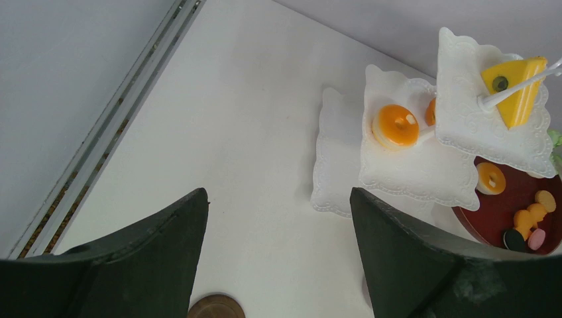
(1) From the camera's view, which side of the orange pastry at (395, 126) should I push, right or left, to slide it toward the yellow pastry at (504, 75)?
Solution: left
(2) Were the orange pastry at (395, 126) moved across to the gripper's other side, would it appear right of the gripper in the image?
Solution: no
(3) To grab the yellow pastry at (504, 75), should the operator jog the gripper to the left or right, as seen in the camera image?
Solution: right
